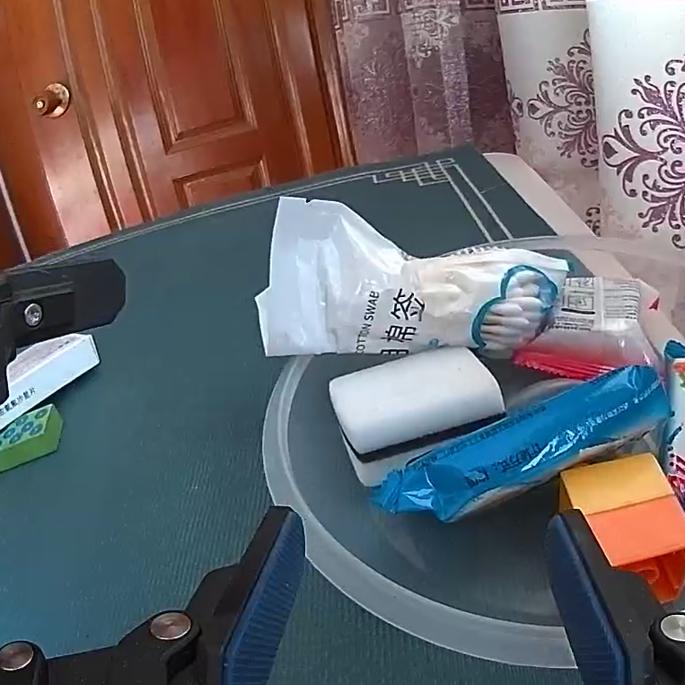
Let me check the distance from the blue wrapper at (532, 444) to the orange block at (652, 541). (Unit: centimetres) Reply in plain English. The real-world distance between the blue wrapper at (532, 444) and the orange block at (652, 541) is approximately 4.5 cm.
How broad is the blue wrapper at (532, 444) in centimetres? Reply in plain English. From the image, the width of the blue wrapper at (532, 444) is estimated at 2.2 cm.
